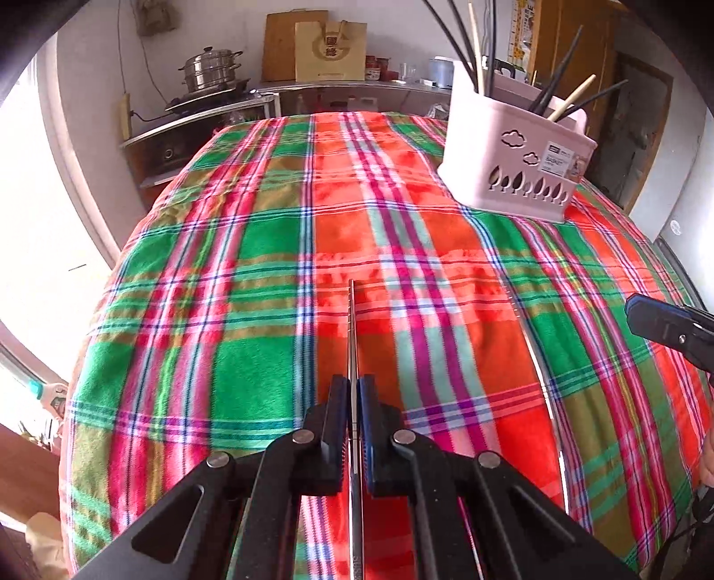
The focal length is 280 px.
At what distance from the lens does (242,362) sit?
13.3 centimetres

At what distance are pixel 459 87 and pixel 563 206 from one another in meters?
0.170

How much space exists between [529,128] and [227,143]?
408mm

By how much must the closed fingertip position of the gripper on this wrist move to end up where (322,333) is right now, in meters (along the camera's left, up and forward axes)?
(0.016, 0.023, 0.014)

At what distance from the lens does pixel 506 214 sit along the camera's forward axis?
0.232 metres

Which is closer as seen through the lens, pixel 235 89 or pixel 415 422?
pixel 415 422

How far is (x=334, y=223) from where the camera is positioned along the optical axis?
20.1 cm

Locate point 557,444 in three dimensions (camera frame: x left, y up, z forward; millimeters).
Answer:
(-110, -71, 105)

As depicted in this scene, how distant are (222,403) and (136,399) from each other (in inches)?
2.29

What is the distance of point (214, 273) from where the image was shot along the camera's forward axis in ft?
0.554

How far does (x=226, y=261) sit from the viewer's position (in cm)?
17.5

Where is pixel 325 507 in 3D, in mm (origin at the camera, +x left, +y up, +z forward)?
(12, -80, 92)

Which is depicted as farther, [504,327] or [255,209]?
[255,209]

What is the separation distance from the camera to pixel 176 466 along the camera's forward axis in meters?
0.096

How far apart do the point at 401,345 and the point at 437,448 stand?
0.237 feet

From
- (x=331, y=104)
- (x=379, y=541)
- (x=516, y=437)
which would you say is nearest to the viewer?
(x=379, y=541)

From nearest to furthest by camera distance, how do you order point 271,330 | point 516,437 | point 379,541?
point 379,541 < point 516,437 < point 271,330

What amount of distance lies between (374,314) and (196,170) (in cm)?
30.7

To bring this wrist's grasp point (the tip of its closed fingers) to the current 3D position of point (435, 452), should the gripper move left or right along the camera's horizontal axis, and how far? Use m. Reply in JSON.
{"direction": "right", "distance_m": 0.024}

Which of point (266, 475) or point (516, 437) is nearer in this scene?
point (266, 475)

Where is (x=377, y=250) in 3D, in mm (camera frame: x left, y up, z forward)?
(-16, 41, 182)

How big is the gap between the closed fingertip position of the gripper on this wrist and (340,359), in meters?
0.014

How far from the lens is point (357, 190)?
0.231m

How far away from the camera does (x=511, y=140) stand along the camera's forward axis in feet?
0.569

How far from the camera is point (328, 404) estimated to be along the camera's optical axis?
9.8cm

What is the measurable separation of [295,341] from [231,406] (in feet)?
0.156

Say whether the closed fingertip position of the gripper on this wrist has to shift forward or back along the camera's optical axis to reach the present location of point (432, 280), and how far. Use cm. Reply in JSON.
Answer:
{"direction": "forward", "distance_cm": 3.9}
